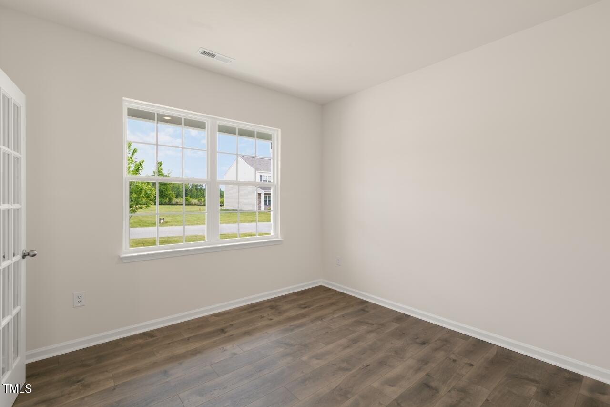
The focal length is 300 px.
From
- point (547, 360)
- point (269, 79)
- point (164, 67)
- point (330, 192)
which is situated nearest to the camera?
point (547, 360)

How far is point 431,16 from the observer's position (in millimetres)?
2410

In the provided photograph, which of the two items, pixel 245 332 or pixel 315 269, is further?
pixel 315 269

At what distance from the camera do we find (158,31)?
2627mm

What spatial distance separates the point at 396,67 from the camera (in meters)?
3.34

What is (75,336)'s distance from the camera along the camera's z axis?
2588mm

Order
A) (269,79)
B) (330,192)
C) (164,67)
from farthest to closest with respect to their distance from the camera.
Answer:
1. (330,192)
2. (269,79)
3. (164,67)

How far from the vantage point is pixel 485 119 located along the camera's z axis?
283 cm

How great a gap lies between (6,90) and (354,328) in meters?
3.29

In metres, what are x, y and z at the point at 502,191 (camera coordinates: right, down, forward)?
(1.83, -0.11, 2.74)

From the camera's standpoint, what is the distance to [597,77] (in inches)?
88.4

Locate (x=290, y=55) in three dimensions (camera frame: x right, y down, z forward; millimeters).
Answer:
(-146, -1534, 3070)

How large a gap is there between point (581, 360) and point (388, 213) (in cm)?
210

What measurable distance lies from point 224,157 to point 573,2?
347 centimetres

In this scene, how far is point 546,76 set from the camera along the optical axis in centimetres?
247

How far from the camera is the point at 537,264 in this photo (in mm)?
2529

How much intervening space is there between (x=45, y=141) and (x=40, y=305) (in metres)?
1.35

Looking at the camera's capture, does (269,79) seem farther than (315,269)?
No

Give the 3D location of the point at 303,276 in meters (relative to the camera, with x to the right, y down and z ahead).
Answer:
(-0.02, 1.08, 4.39)

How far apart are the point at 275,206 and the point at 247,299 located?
1.29 m

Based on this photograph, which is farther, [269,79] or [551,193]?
[269,79]

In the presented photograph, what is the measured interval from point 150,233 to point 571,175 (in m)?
3.87

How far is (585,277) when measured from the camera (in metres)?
2.31
